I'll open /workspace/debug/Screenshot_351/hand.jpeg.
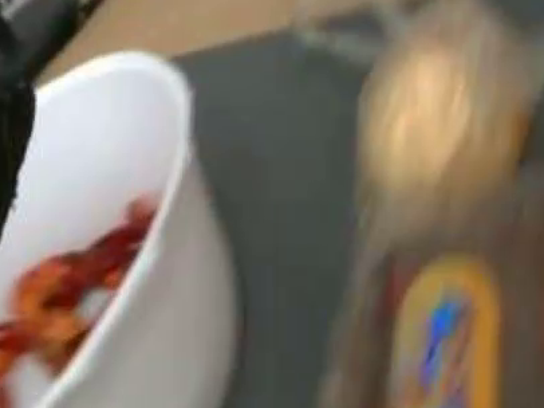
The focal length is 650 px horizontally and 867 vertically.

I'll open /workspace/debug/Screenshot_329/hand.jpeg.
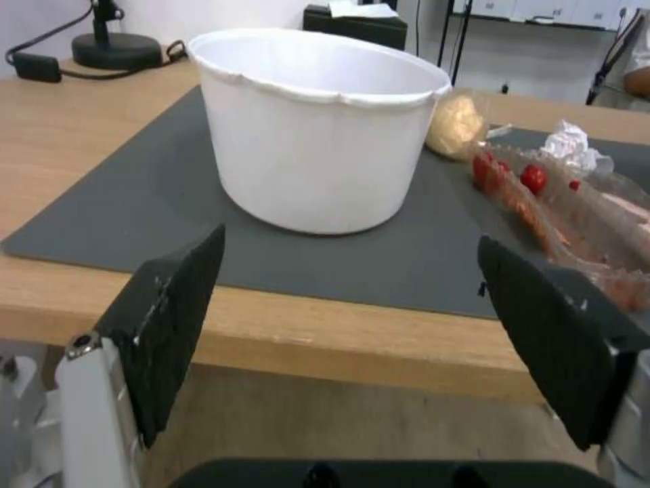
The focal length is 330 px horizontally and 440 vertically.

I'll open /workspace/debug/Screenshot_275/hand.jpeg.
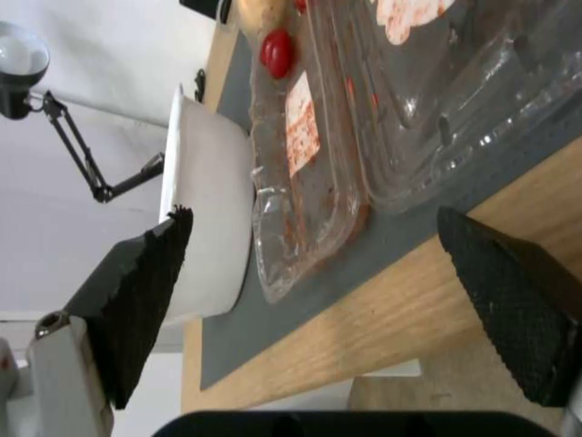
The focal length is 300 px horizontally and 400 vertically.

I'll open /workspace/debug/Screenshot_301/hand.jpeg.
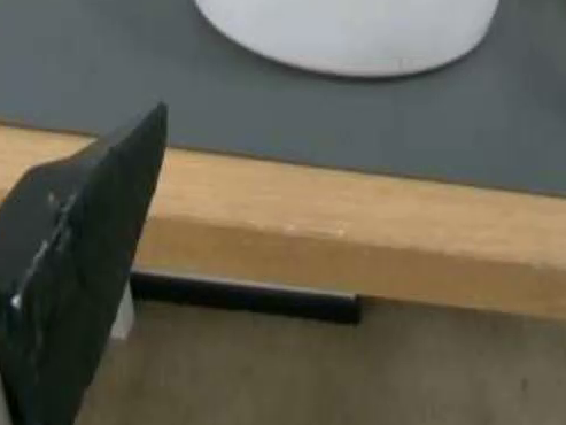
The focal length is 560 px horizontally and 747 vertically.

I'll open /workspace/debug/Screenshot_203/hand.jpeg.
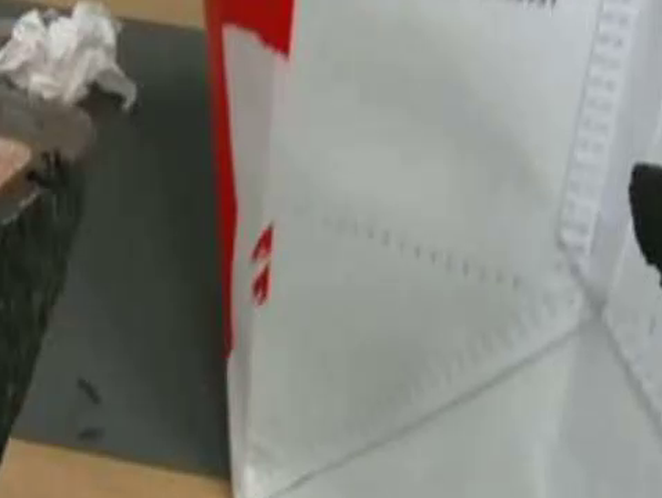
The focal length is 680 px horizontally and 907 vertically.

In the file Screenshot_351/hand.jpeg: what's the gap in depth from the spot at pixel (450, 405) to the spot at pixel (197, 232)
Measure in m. 0.062
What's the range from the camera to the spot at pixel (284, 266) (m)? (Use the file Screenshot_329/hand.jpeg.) 0.246
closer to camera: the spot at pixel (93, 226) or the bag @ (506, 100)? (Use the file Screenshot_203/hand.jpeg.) bag @ (506, 100)
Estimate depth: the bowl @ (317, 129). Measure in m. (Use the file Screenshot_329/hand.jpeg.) 0.221
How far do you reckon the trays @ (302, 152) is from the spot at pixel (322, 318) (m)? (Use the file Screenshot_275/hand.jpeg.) 0.090
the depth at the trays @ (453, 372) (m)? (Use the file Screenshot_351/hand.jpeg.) 0.242
